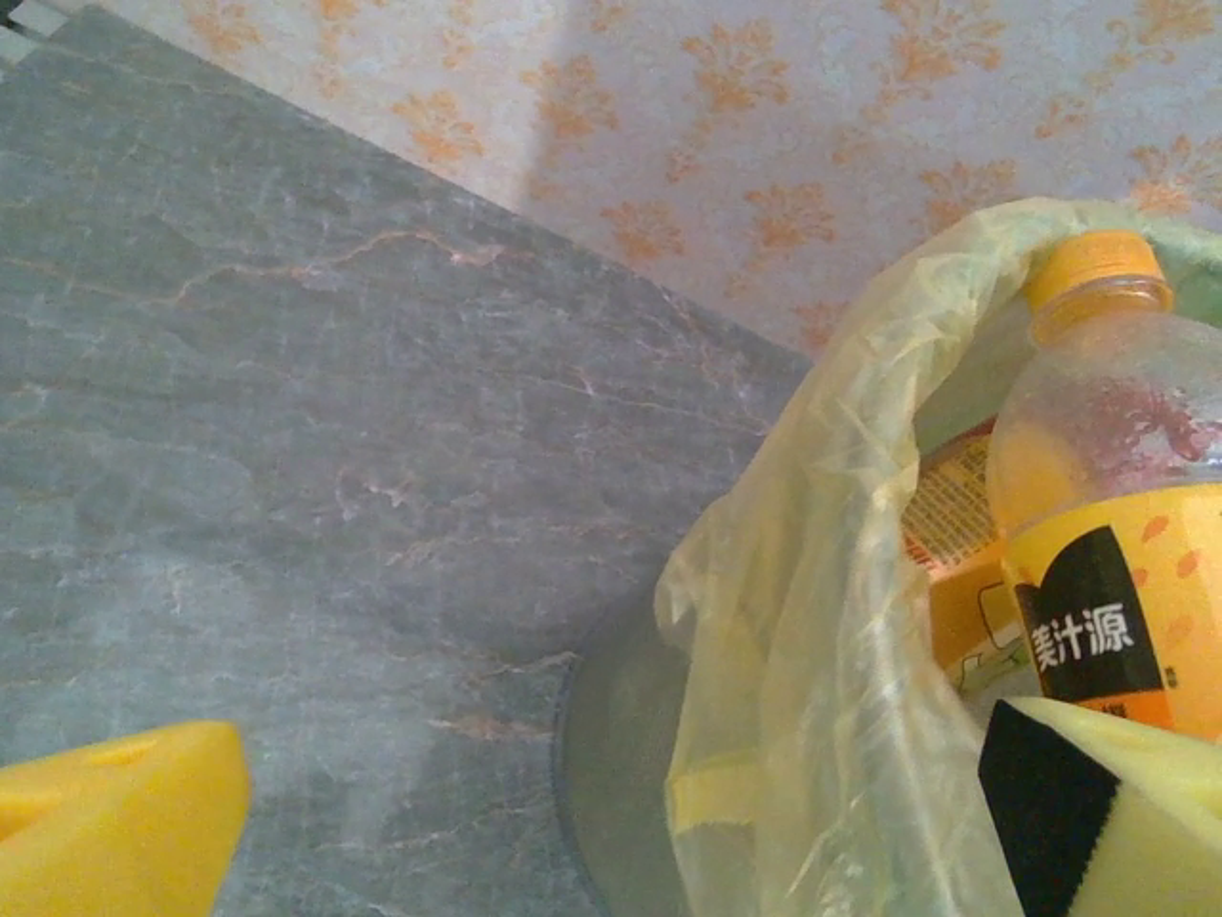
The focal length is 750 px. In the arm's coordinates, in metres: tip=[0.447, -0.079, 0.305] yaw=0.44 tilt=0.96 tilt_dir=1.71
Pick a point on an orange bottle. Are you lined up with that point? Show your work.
Orange bottle: pixel (1117, 516)
Where the gripper would land, going straight down: (374, 795)
Offset right in the picture: about 0.106 m
Offset up in the picture: about 0.043 m
Picture right, in the arm's axes = (cos(yaw), sin(yaw)) = (cos(0.44), sin(0.44)) = (0.905, 0.426)
Picture up, in the arm's axes = (-sin(yaw), cos(yaw)) = (-0.426, 0.905)
Move = offset right * picture right + offset up * picture up = 0.106 * (0.905, 0.426) + 0.043 * (-0.426, 0.905) = (0.078, 0.084) m
Goal = tip + move = (0.447, -0.079) + (0.078, 0.084) = (0.525, 0.005) m
Length of the move = sqrt(0.078^2 + 0.084^2) = 0.115 m
Lined up (within 0.02 m)? 0.115 >= 0.02, so no
